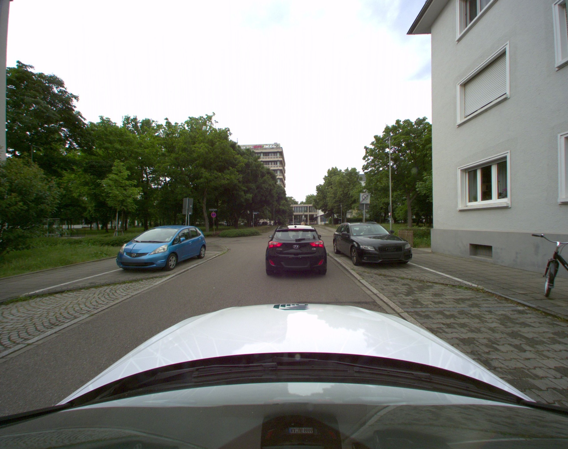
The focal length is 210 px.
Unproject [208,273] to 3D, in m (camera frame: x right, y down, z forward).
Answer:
(-2.56, 1.60, 6.82)

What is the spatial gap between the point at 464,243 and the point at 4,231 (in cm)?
1279

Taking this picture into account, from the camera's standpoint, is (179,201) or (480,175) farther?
(179,201)

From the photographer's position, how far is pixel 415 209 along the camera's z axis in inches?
1270

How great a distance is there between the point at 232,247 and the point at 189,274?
7.97 metres

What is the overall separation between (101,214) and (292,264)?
41.9 metres

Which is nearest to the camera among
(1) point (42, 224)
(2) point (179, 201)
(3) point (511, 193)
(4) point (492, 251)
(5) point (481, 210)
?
(3) point (511, 193)

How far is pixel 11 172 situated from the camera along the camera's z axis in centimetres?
679

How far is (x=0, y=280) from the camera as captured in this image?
15.0 feet

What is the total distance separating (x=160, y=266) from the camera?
22.9 feet

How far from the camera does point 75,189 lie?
29.3 meters

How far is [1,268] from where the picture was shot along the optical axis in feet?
15.0

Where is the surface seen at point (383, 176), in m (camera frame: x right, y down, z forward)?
(10.95, -5.31, 24.41)

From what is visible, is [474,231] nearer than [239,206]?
Yes

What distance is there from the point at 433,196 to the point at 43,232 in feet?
50.2

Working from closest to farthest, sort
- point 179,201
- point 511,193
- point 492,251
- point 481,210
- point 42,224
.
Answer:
1. point 511,193
2. point 492,251
3. point 481,210
4. point 42,224
5. point 179,201

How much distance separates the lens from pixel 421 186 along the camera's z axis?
16.2m

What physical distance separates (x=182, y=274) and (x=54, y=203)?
606 centimetres

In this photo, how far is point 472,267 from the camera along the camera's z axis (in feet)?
20.2

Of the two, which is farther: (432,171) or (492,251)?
(432,171)

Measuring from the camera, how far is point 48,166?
19.5 metres

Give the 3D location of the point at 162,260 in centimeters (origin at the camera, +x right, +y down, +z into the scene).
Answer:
(-409, 121, 691)

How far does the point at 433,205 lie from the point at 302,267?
23.8 feet
